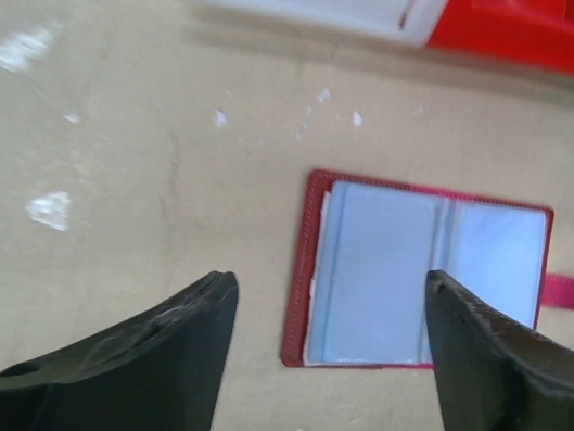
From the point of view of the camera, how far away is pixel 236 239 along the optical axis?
0.787 feet

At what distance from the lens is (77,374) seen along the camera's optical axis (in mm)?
73

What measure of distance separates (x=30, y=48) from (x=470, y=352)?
0.713ft

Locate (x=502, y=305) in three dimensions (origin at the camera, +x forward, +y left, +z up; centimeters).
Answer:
(26.6, -13.0, -5.4)

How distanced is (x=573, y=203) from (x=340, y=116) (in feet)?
0.552

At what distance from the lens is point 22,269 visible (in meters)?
0.222

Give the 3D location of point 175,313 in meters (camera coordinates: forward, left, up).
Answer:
(0.107, 0.024, -0.021)

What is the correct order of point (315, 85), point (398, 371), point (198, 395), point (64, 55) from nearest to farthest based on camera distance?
point (198, 395) → point (64, 55) → point (315, 85) → point (398, 371)

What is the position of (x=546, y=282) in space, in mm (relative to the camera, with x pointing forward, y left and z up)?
(280, -166, -44)

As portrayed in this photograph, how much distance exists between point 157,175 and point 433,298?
0.488ft

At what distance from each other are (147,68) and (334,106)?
93 mm

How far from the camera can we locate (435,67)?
10.04 inches

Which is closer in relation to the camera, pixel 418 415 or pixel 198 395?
pixel 198 395

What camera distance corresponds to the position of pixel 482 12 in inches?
8.22

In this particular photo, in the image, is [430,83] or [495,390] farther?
[430,83]

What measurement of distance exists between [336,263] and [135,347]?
16.3 cm

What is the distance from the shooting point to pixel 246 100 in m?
0.236

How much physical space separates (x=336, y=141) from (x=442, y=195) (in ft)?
0.224

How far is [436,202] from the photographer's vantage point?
0.836ft

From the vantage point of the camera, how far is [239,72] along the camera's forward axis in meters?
0.234

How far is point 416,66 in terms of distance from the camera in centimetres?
25.2

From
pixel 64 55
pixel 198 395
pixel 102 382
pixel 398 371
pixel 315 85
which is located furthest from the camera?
pixel 398 371

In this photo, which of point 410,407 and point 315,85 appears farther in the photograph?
point 410,407
